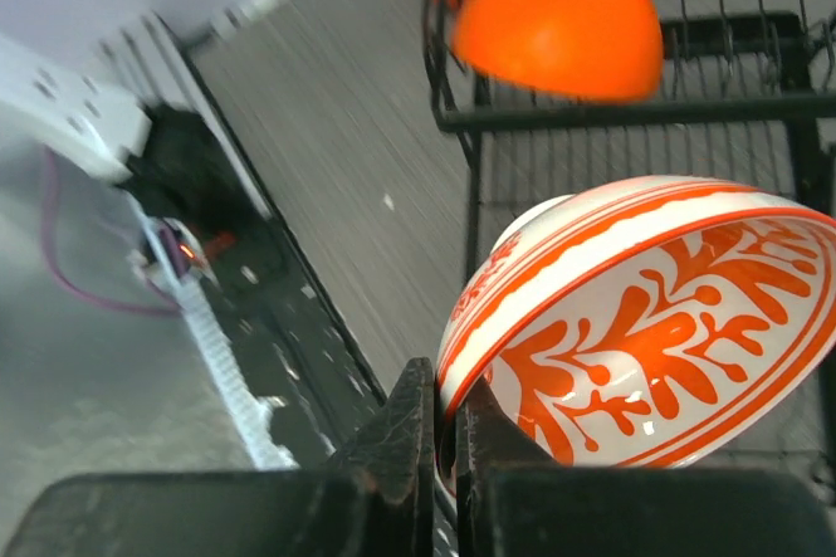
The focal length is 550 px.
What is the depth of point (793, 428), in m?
0.435
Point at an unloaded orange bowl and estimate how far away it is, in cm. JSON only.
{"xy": [575, 49], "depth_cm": 24.2}
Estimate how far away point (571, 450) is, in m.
0.185
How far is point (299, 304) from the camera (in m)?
0.536
